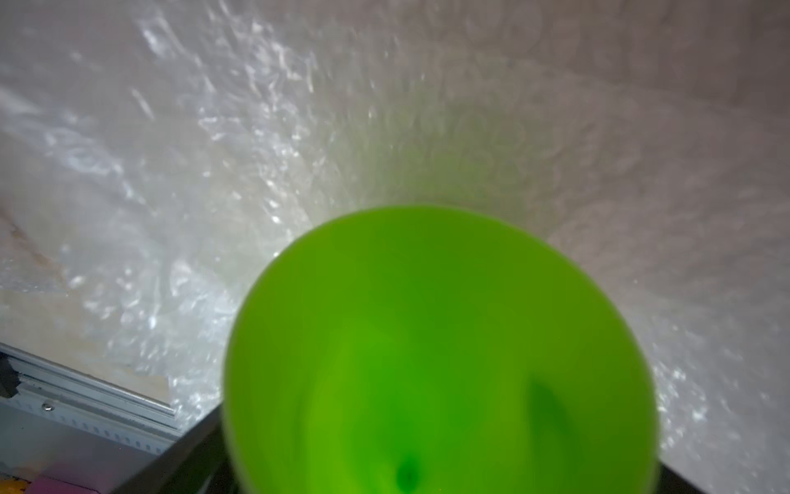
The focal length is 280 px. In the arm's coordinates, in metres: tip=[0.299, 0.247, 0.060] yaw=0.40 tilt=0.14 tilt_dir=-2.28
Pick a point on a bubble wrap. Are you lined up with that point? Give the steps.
Bubble wrap: at (204, 126)
Spot straight below the gripper: (410, 311)
Offset right in the picture ~ -0.074 m
Offset up in the picture ~ 0.076 m
Picture right, in the arm's axes = (cos(yaw), sin(yaw)) = (cos(0.40), sin(0.40)) = (0.921, 0.389)
Picture up, in the arm's axes = (-sin(yaw), cos(yaw)) = (-0.389, 0.921)
Move = offset right * picture right + offset up * picture up = -0.074 * (0.921, 0.389) + 0.076 * (-0.389, 0.921) = (-0.098, 0.041) m
New position = tip + move = (0.299, 0.247) + (-0.098, 0.041) = (0.201, 0.288) m
Length of the move = sqrt((-0.098)**2 + 0.041**2) = 0.106 m
Lined up (within 0.02 m)? 0.106 >= 0.02, so no
